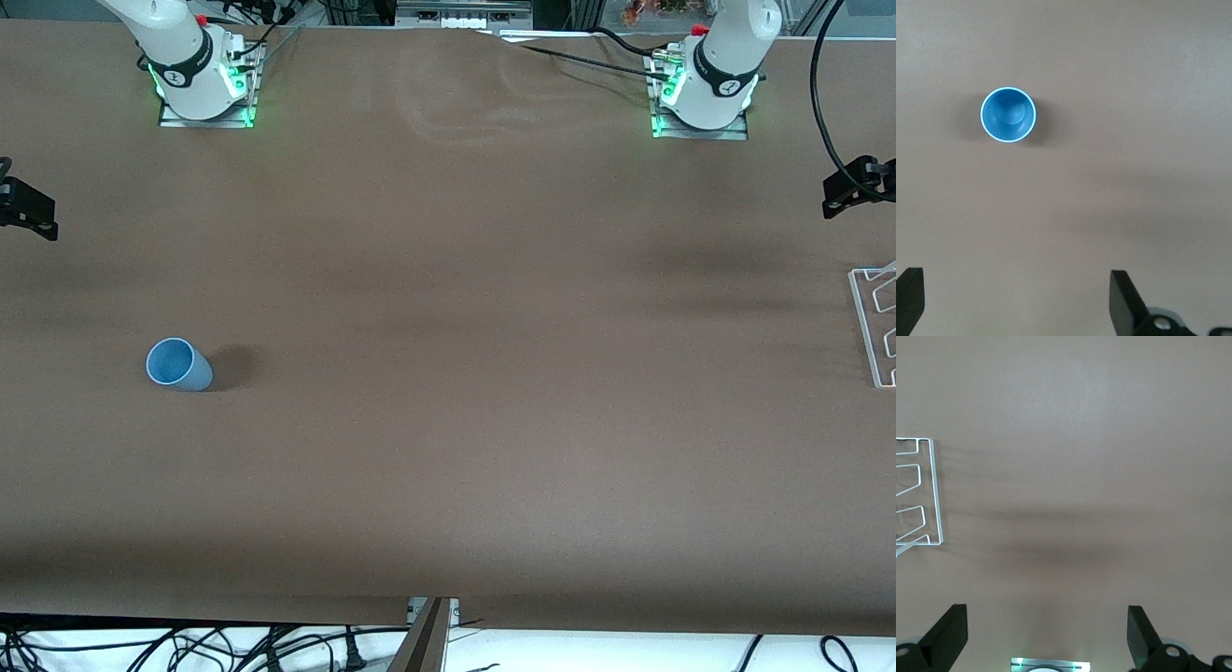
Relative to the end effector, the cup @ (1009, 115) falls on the left.
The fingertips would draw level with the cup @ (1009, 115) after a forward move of 40.0 centimetres.
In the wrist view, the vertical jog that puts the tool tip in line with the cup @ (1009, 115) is 9.4 centimetres up.
